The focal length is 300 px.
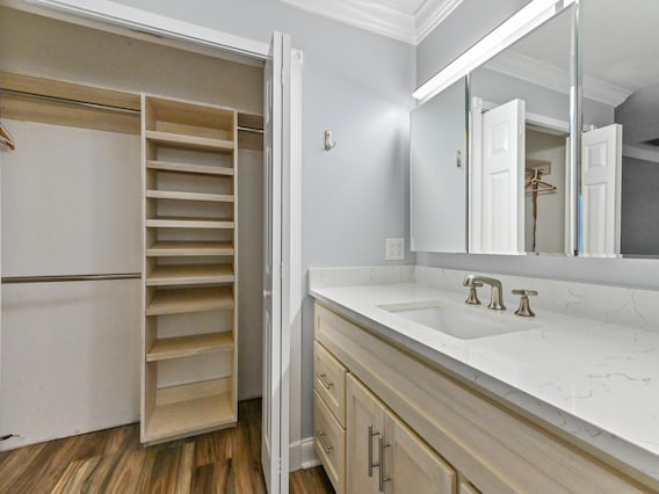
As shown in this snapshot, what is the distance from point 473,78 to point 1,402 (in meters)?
2.92

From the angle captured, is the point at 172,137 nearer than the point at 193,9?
No

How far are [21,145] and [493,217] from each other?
2454 millimetres

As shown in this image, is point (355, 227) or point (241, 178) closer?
point (355, 227)

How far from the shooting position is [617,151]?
0.88 m

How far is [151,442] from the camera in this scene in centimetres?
166

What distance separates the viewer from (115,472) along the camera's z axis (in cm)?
147

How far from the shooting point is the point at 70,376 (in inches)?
69.0

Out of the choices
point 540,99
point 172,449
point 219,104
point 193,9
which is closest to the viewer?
point 540,99

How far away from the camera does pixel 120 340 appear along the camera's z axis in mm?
1854

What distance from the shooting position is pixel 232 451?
5.31 ft

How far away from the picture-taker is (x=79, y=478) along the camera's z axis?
143cm

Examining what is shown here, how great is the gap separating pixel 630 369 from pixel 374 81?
1.64 meters

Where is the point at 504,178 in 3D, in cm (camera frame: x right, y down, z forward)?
(72, -29, 122)

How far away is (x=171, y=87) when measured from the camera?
1955 mm

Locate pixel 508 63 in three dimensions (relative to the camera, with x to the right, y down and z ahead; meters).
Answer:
(0.73, -0.75, 1.20)

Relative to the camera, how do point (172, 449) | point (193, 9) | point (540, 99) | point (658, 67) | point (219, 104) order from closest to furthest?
1. point (658, 67)
2. point (540, 99)
3. point (193, 9)
4. point (172, 449)
5. point (219, 104)

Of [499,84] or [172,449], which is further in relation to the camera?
[172,449]

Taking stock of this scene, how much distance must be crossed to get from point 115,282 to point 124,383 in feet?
2.04

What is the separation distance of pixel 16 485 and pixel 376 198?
2200mm

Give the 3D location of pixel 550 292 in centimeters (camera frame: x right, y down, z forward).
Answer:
(78, 16, 104)

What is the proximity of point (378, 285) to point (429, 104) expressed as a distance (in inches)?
40.0

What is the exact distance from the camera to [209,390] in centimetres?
203
